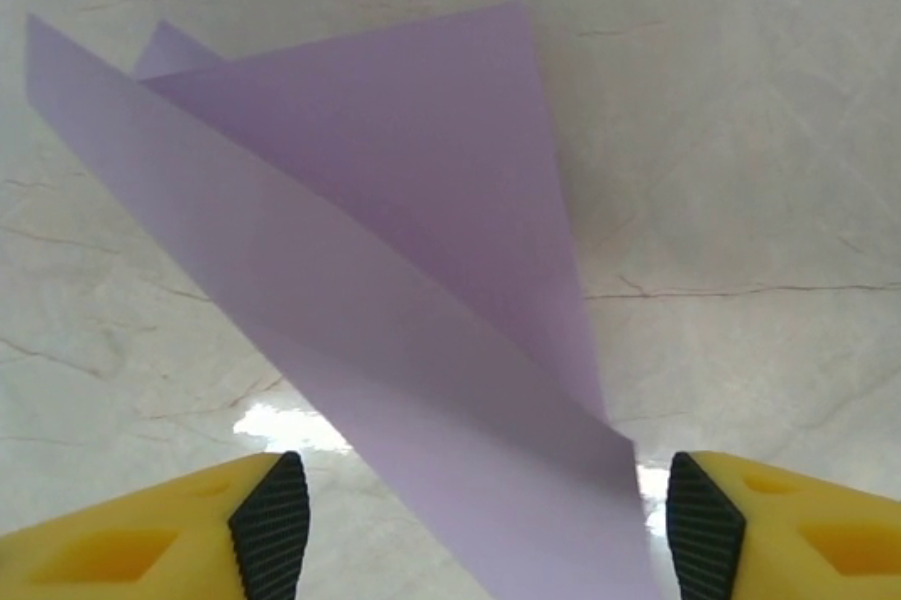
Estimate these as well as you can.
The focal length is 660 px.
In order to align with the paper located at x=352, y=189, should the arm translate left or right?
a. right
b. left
b.
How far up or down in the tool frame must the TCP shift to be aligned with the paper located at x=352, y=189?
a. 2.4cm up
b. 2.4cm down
a.
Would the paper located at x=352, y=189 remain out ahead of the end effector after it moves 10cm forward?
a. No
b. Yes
a.
